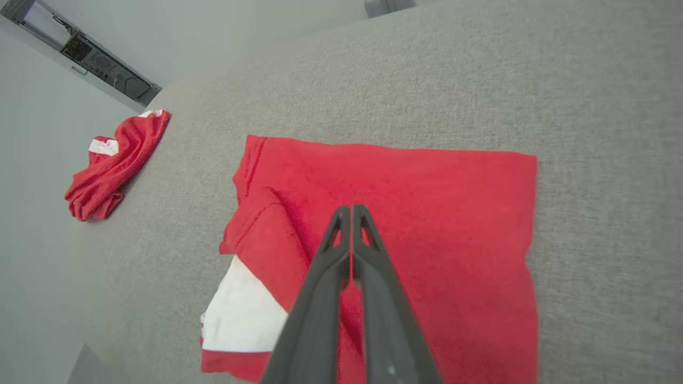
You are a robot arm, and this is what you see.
Which object has the greater depth, the surface at x=494, y=323 or the surface at x=610, y=18? Reply in plain English.
That would be the surface at x=610, y=18.
delta depth the surface at x=147, y=312 vs the surface at x=525, y=118 in centimetres? Roughly is fine. Reply in plain English.
Close to 11 cm.
From where the camera sits, does the surface at x=608, y=57 lie nearer than the surface at x=324, y=49?
yes
